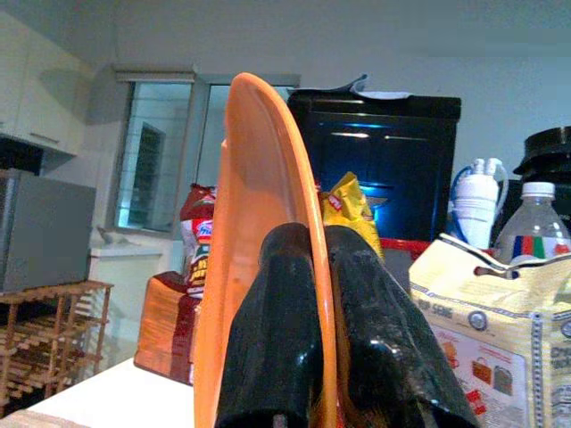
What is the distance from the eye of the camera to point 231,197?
20.6cm

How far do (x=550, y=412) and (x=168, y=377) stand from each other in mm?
397

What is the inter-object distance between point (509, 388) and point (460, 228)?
0.360 meters

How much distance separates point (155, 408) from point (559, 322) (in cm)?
38.7

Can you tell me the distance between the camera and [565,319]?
0.264 metres

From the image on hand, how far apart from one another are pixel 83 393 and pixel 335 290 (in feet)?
1.454

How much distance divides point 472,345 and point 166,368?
35.5 cm

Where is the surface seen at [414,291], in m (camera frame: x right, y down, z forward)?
(0.136, 0.084, 0.375)

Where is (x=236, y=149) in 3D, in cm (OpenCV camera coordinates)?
(-2.5, -3.2, 18.4)

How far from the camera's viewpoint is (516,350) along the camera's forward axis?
27.2 centimetres

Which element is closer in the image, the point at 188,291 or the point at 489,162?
the point at 188,291

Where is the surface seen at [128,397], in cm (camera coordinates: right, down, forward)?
(-17.5, 20.9, 40.1)

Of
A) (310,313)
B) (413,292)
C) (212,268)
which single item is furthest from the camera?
(413,292)

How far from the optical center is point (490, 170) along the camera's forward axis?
599 millimetres

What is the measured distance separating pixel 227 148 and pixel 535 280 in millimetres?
283

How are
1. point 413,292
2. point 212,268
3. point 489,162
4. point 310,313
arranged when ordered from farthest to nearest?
point 489,162, point 413,292, point 212,268, point 310,313

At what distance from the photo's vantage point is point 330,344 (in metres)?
0.062

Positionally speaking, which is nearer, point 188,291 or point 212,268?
point 212,268

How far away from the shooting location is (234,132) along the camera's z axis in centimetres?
17.8

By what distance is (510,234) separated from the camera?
0.402m

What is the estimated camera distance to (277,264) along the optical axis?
0.233 feet

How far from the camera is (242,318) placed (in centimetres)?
6.3
